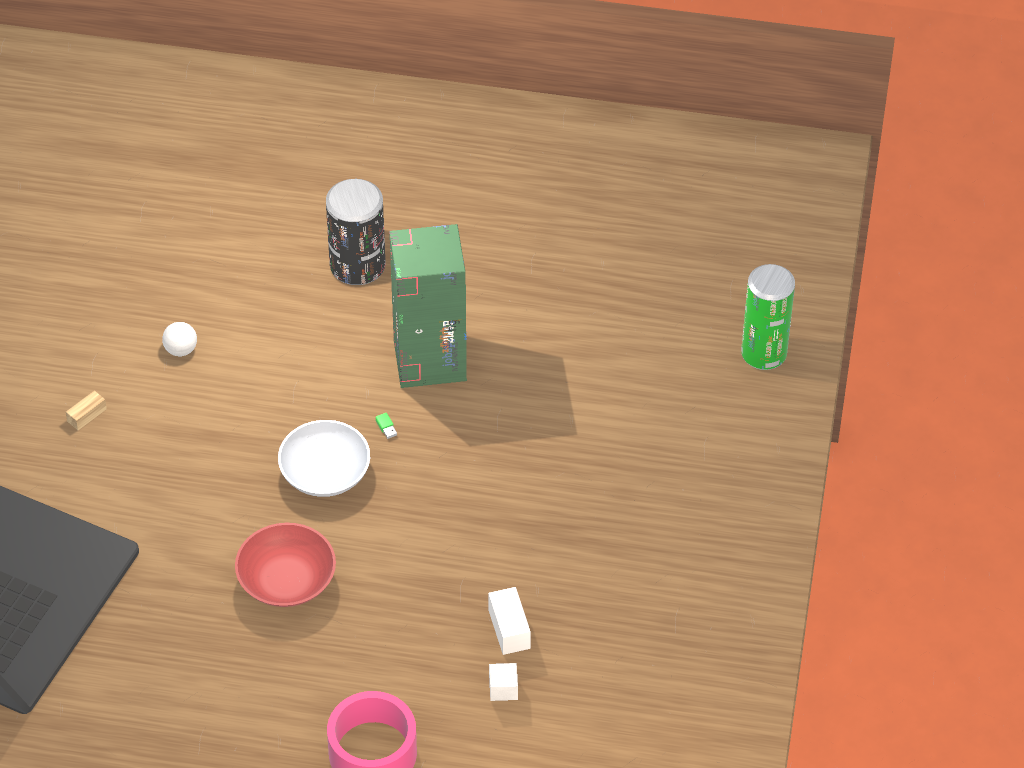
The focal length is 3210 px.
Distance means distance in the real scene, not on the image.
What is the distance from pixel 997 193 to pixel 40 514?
1.737m

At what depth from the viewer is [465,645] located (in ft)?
11.386

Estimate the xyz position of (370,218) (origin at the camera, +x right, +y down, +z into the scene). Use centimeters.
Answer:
(-16.3, -19.0, 369.2)

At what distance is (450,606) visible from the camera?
3.502 m

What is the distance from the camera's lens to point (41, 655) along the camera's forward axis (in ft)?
11.305

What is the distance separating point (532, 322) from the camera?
12.298 feet

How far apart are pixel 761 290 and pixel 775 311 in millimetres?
31

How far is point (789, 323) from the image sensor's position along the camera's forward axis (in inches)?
144.02

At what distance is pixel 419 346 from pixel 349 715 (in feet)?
1.538

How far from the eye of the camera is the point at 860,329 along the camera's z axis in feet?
14.919

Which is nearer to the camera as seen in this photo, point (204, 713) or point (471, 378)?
point (204, 713)

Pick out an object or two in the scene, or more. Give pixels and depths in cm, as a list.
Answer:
- can [355,231]: 370.1 cm
- ball [179,339]: 368.5 cm

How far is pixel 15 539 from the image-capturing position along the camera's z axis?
139.35 inches

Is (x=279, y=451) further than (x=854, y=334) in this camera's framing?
No

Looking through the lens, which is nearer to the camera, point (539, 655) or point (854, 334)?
point (539, 655)

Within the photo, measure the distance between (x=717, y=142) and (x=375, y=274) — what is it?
46.9cm

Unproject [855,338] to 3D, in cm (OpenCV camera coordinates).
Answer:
(48.5, -6.4, 453.7)

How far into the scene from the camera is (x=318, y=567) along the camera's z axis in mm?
3523
